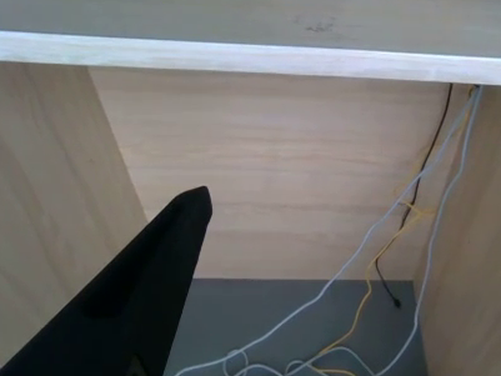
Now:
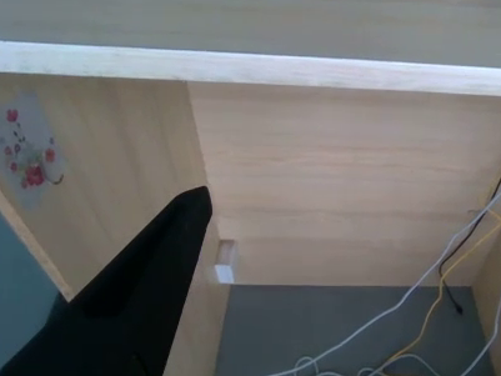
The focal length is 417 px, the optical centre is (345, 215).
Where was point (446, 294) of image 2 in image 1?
[381, 287]
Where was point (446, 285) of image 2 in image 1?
[383, 279]
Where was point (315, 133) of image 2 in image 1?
[224, 124]
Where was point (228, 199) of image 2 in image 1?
[148, 192]
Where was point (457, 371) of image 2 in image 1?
[388, 364]
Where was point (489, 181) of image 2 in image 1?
[408, 173]
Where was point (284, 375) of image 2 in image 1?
[209, 366]
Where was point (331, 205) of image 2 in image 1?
[255, 197]
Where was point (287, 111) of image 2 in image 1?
[193, 103]
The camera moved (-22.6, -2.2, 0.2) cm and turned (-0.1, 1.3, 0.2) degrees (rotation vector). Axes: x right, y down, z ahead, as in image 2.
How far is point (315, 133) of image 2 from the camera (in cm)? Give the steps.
Match in image 1: (224, 124)
Lens distortion: small
Corrected for the turn = (224, 124) rotated by (0.1, -1.3, -0.2) degrees = (213, 123)
Shift in x = 213 - 315 = -102 px
Pixels from centre = 213 - 345 = -132 px
Depth = (focal length · move right - pixels from centre · move ahead) / shift = (417 · (-22.6) - (-132) · 0.2) / (-102) = (-9424.2 - (-26.4)) / (-102) = -9397.8 / (-102) = 92.1 cm
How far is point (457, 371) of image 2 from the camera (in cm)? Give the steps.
Match in image 1: (388, 364)
Lens distortion: small
Corrected for the turn = (388, 364) rotated by (0.1, -1.3, -0.2) degrees = (379, 363)
Shift in x = 379 - 457 = -78 px
Pixels from centre = 379 - 345 = 34 px
Depth = (focal length · move right - pixels from centre · move ahead) / shift = (417 · (-22.6) - 34 · 0.2) / (-78) = (-9424.2 - 6.8) / (-78) = -9431 / (-78) = 120.9 cm
